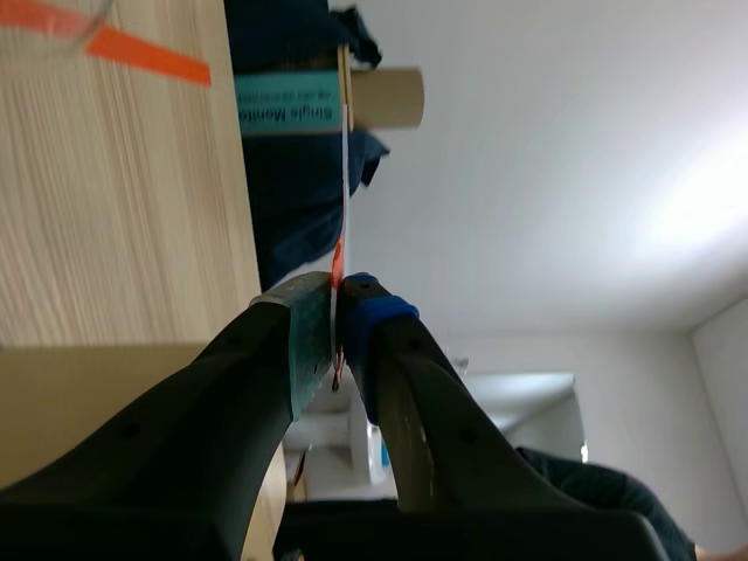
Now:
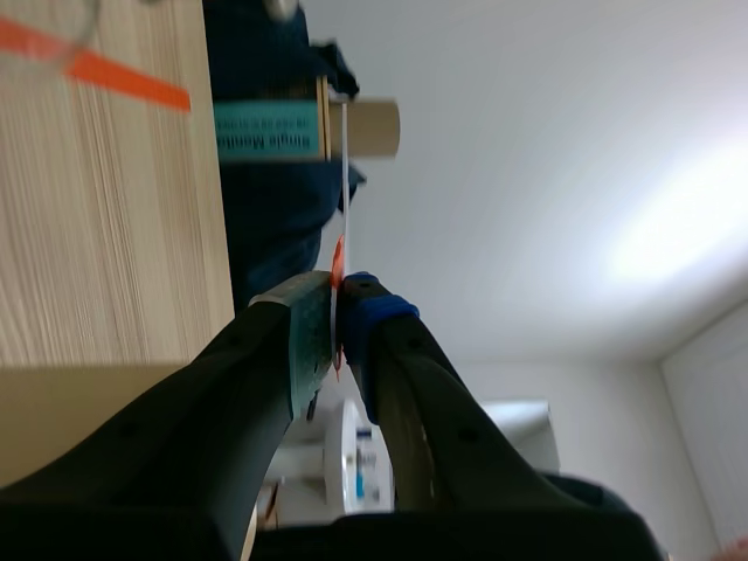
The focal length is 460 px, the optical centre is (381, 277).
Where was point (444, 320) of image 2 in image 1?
[468, 292]
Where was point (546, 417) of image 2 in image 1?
[571, 388]
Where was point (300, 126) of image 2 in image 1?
[322, 98]
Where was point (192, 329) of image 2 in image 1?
[219, 304]
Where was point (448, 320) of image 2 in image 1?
[472, 292]
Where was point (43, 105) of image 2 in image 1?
[66, 84]
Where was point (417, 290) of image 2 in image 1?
[441, 262]
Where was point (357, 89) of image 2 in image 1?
[379, 57]
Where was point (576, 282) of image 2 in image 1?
[605, 252]
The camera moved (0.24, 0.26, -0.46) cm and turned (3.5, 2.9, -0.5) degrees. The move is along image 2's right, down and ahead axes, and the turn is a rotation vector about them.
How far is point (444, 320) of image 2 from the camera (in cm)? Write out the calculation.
Match in image 1: (468, 292)
Lens distortion: small
With the camera's turn undone = (468, 292) rotated by (-3.5, -2.9, 0.5) degrees = (444, 321)
Shift in y = 321 - 320 = 1 px, too small to triangulate
Depth by eye ≈ 209.3 cm
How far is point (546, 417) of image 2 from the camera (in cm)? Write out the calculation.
Match in image 1: (571, 388)
Lens distortion: small
With the camera's turn undone = (571, 388) rotated by (-3.5, -2.9, 0.5) degrees = (546, 417)
Shift in x = 546 - 546 = 0 px, too small to triangulate
Depth by eye ≈ 244.3 cm
